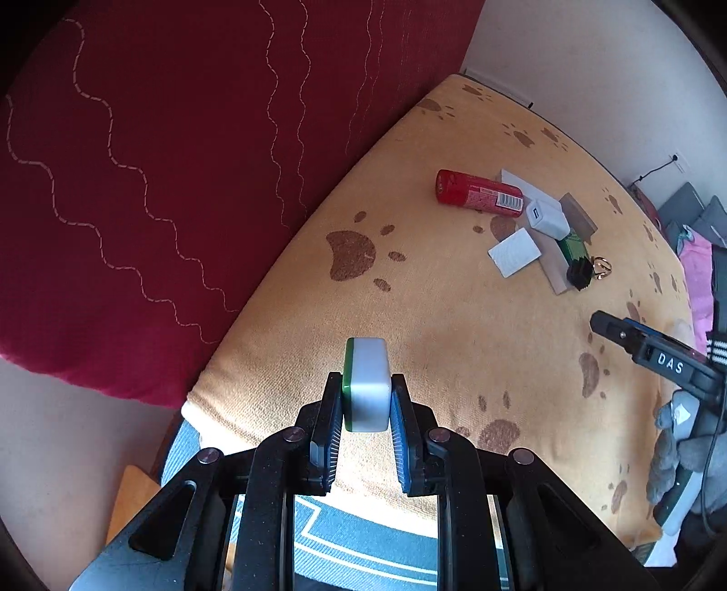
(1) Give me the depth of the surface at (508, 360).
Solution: 200 millimeters, roughly.
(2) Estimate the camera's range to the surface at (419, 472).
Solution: I'd estimate 68 millimeters.
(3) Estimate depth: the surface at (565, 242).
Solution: About 233 millimeters.
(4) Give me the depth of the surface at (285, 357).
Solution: Around 179 millimeters.
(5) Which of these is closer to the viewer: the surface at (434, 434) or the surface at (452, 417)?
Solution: The surface at (434, 434), by the look of it.
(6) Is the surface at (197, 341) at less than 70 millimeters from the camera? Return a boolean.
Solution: false
